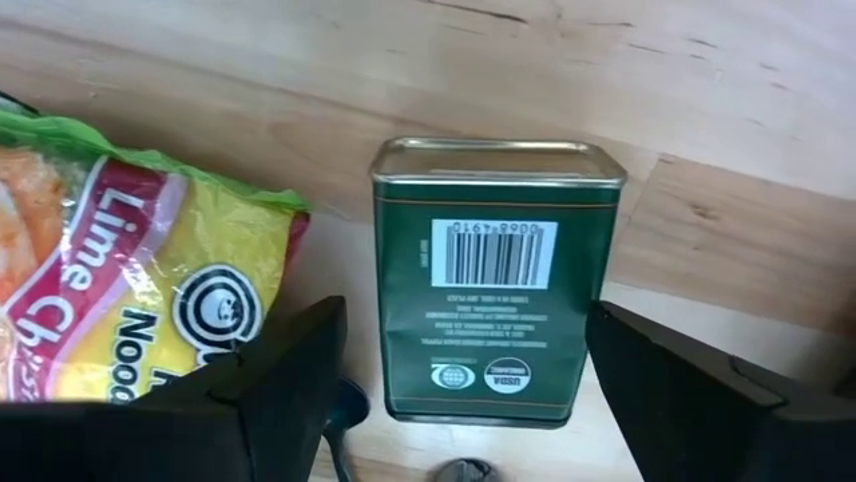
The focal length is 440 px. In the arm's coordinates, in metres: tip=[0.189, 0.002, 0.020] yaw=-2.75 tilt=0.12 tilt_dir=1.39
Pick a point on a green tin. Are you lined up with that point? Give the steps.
Green tin: at (488, 279)
Where the gripper would land: (469, 303)
Gap right in the picture ≈ 0.004 m
Gap up in the picture ≈ 0.007 m
Picture right, in the arm's axes = (cos(yaw), sin(yaw)) = (cos(-2.75), sin(-2.75)) = (-0.924, -0.382)
Picture up, in the arm's axes = (-sin(yaw), cos(yaw)) = (0.382, -0.924)
Move = gap right * picture right + gap up * picture up = 0.004 * (-0.924, -0.382) + 0.007 * (0.382, -0.924) = (-0.001, -0.008) m
Goal = tip + move = (0.189, 0.002) + (-0.001, -0.008) = (0.188, -0.006) m
Length of the move = sqrt((-0.001)^2 + (-0.008)^2) = 0.008 m
Lined up (within 0.02 m)? 0.008 < 0.02, so yes
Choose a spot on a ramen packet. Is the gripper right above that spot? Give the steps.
Ramen packet: at (127, 261)
Where the gripper would land: (469, 303)
Gap right in the picture ≈ -0.091 m
Gap up in the picture ≈ 0.010 m
Picture right, in the arm's axes = (cos(yaw), sin(yaw)) = (cos(-2.75), sin(-2.75)) = (-0.924, -0.382)
Picture up, in the arm's axes = (-sin(yaw), cos(yaw)) = (0.382, -0.924)
Move = gap right * picture right + gap up * picture up = -0.091 * (-0.924, -0.382) + 0.010 * (0.382, -0.924) = (0.088, 0.026) m
Goal = tip + move = (0.189, 0.002) + (0.088, 0.026) = (0.277, 0.028) m
Length of the move = sqrt(0.088^2 + 0.026^2) = 0.092 m
Lined up (within 0.02 m)? 0.092 >= 0.02, so no
